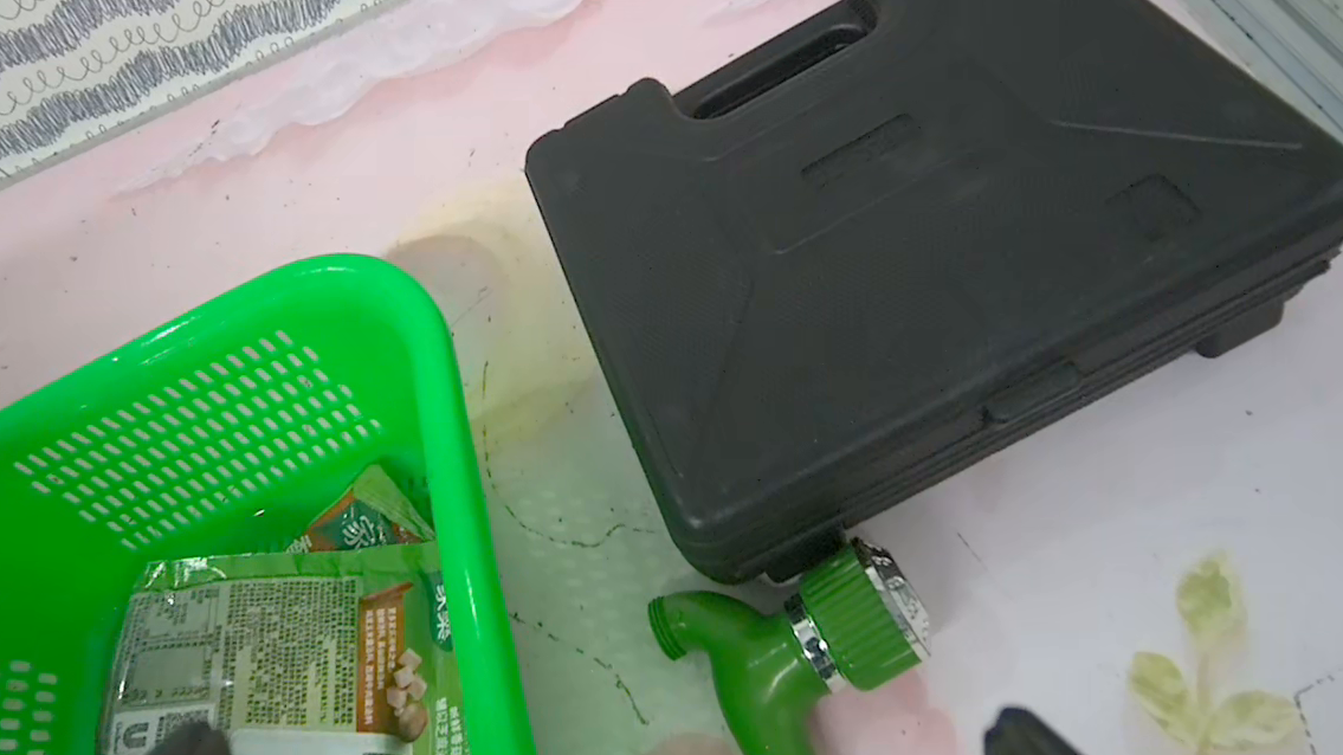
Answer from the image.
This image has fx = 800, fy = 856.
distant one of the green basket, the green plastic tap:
The green basket
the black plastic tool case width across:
22 cm
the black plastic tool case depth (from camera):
26 cm
